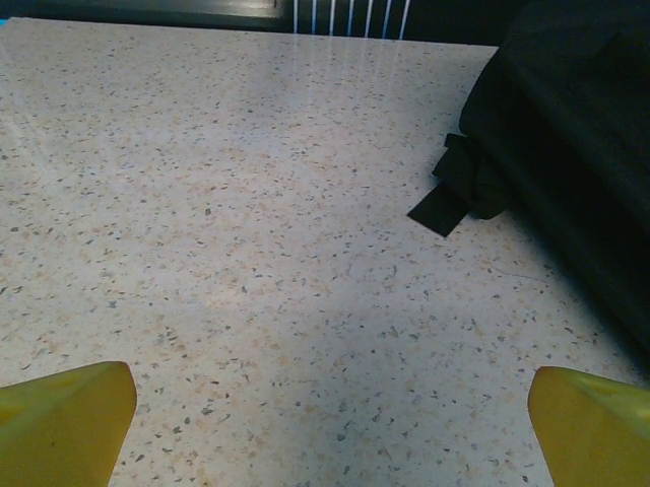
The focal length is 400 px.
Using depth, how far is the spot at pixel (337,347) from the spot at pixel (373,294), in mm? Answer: 34 millimeters.
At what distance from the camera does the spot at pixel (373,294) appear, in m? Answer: 0.195 meters.
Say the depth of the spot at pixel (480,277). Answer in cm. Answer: 20.6 centimeters.
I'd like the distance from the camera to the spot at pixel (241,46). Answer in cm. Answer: 36.1 centimeters.
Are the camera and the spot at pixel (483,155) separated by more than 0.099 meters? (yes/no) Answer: Yes.
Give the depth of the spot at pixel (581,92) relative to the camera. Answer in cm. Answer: 20.2 centimeters.
